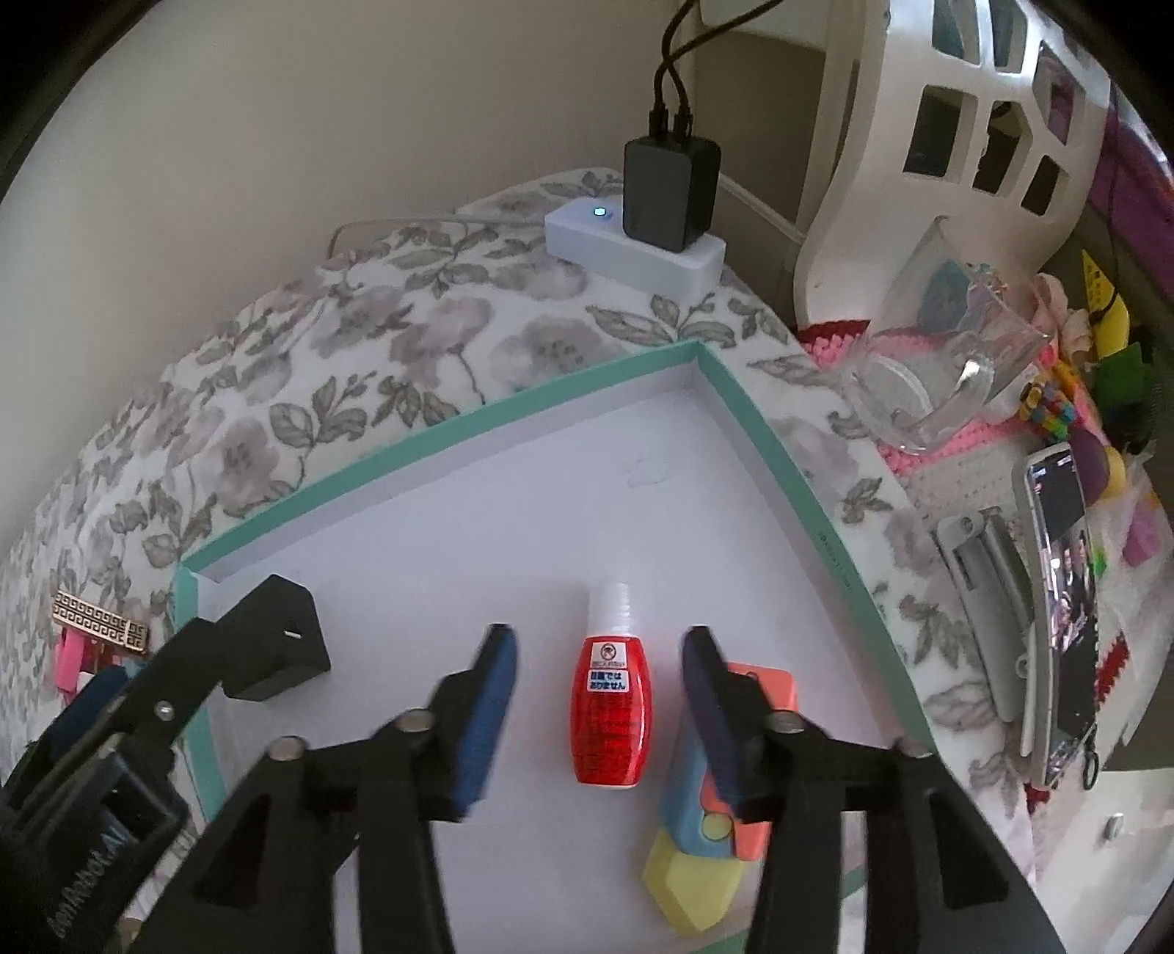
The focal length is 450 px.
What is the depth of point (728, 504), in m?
0.188
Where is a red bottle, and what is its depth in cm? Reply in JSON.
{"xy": [613, 687], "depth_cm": 14.1}
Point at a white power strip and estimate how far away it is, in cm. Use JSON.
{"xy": [585, 233], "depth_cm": 24.3}
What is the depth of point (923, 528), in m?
0.180
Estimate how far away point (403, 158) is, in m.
0.286
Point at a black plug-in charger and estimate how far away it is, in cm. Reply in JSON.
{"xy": [670, 173], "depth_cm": 18.0}
